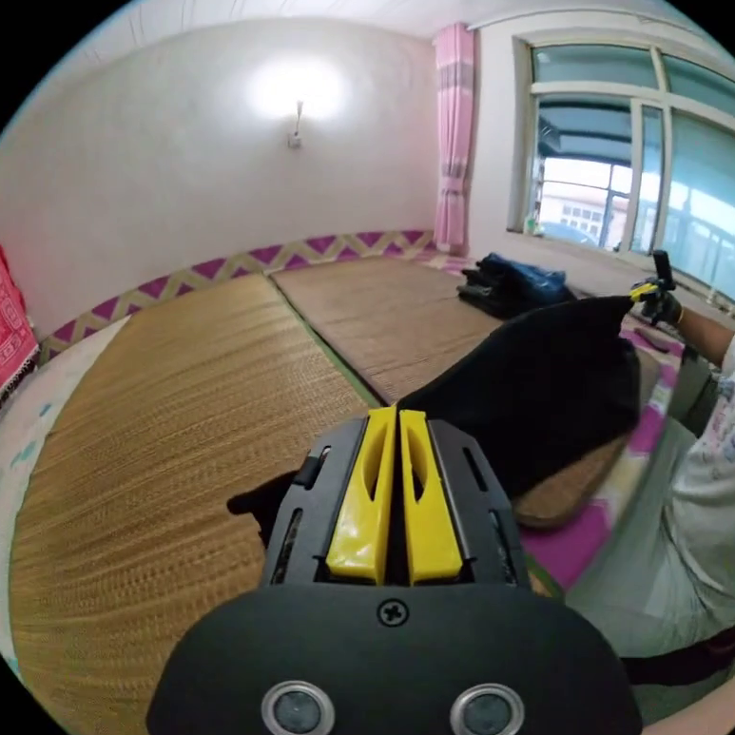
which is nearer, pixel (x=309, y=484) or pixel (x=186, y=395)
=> Pixel (x=309, y=484)
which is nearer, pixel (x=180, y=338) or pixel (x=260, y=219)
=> Pixel (x=180, y=338)
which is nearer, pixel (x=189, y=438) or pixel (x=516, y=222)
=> Pixel (x=189, y=438)
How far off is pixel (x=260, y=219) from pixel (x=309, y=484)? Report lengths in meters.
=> 1.999 m
